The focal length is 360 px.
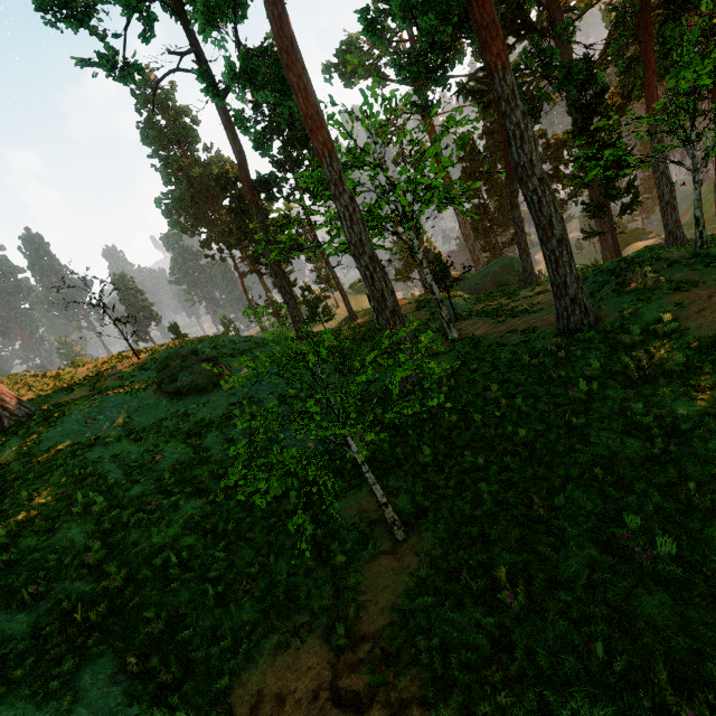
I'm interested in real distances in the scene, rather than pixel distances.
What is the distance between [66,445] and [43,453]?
737 millimetres

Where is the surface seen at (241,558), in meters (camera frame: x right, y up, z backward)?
(-2.58, -4.44, -7.91)

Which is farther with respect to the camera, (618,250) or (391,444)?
(618,250)

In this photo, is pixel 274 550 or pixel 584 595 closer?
pixel 584 595

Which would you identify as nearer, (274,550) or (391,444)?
(274,550)

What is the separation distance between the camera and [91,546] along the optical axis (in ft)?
27.4

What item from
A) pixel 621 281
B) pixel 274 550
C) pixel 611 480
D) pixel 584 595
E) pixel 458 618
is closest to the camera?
pixel 584 595

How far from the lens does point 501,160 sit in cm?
4562

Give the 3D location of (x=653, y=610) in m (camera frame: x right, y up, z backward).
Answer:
(3.94, -3.36, -4.77)

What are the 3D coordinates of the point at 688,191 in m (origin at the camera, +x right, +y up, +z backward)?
(70.18, 35.27, -76.00)

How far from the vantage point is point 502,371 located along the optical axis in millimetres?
12727

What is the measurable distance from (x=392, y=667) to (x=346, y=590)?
167cm

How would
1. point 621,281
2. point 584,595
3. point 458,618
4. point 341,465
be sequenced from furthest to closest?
point 621,281
point 341,465
point 458,618
point 584,595

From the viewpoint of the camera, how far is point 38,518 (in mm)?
9422

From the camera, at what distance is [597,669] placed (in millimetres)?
4375

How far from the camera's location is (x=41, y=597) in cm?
769

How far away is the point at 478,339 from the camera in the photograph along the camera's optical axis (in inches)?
661

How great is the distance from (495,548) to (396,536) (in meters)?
2.07

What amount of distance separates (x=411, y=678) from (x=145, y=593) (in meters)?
5.83

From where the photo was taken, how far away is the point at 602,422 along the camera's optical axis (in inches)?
330

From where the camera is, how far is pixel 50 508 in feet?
32.2

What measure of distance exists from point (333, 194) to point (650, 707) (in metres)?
13.4

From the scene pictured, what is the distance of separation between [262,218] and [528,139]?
1710 cm
